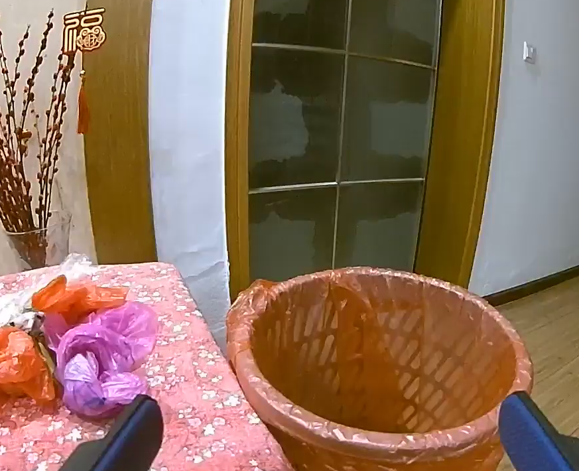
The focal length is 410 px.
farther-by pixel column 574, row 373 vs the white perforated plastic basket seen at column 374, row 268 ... no white perforated plastic basket in view
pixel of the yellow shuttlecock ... no yellow shuttlecock in view
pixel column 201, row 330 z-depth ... 0.39 meters
